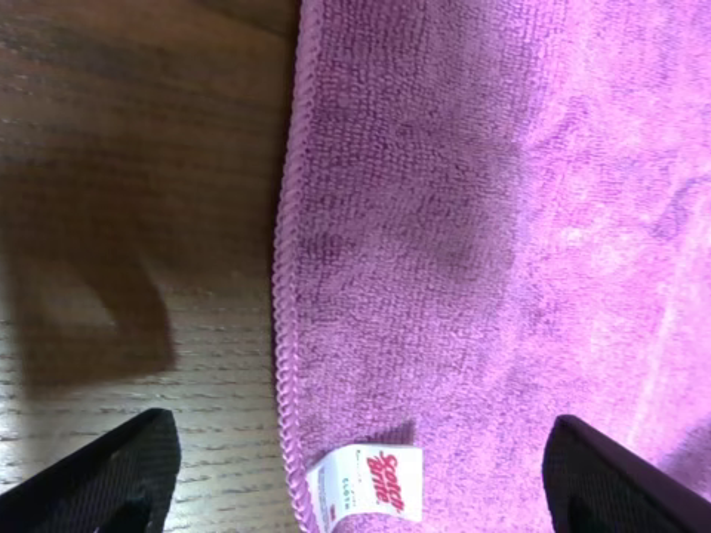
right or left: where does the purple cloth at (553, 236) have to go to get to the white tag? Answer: Left
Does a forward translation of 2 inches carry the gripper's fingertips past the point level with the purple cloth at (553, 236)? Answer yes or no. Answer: No
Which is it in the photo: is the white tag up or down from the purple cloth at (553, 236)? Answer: Down
